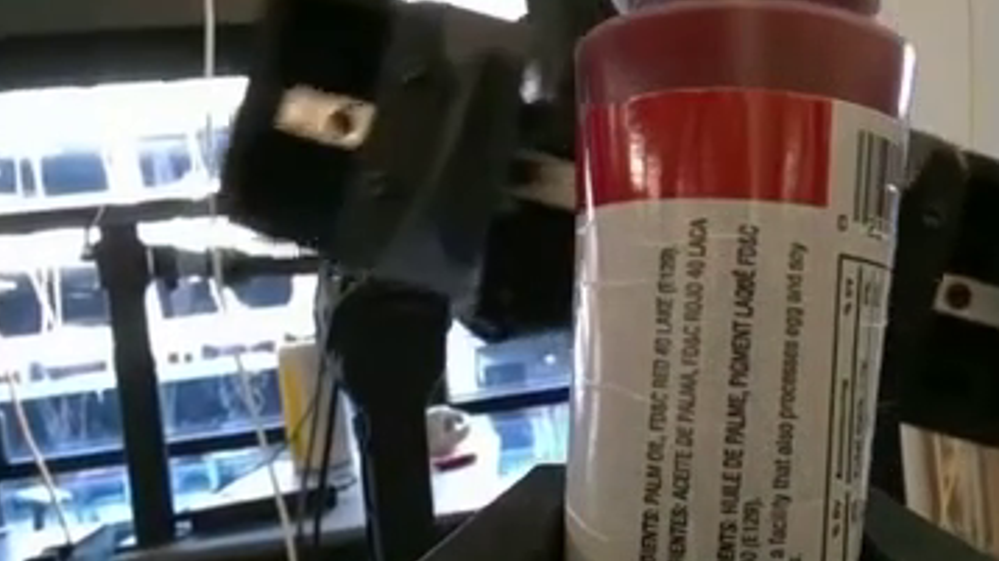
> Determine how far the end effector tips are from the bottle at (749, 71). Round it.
roughly 5 centimetres
